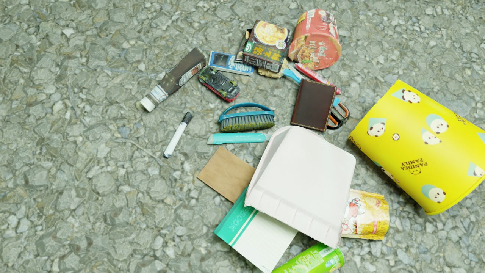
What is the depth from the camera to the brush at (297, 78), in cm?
92.9
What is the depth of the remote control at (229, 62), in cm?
94.1
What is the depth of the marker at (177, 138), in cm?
86.1
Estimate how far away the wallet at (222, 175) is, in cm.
84.1
